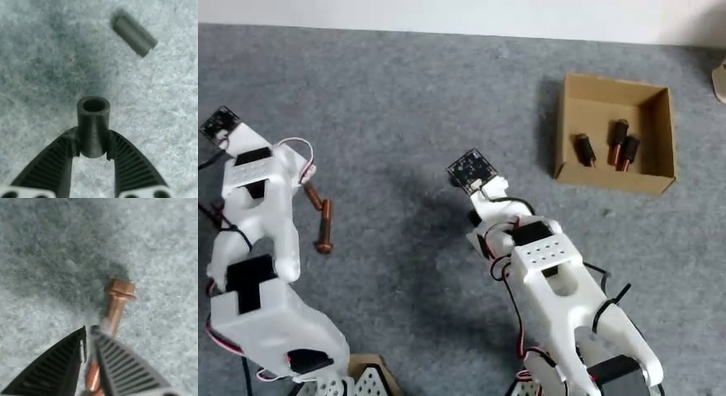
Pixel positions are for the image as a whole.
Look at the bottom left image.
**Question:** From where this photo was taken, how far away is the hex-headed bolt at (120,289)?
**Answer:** 13.4 centimetres.

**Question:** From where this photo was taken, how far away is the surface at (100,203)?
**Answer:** 13.0 centimetres.

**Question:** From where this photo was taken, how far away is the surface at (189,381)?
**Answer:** 15.3 centimetres.

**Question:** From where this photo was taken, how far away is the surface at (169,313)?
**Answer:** 14.4 centimetres.

